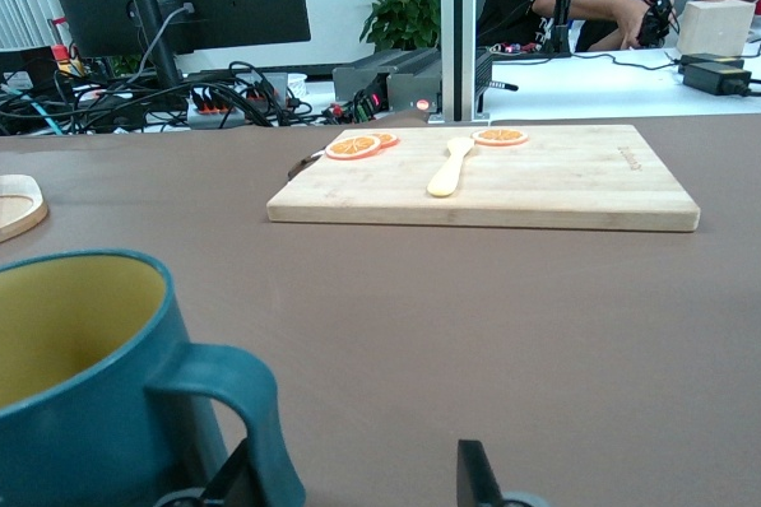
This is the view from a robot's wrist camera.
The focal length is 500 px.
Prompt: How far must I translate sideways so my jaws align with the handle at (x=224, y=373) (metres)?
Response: 0.034 m to the left

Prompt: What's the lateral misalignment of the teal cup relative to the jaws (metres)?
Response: 0.058 m to the left

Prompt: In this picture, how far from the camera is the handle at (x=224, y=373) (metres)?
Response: about 0.131 m

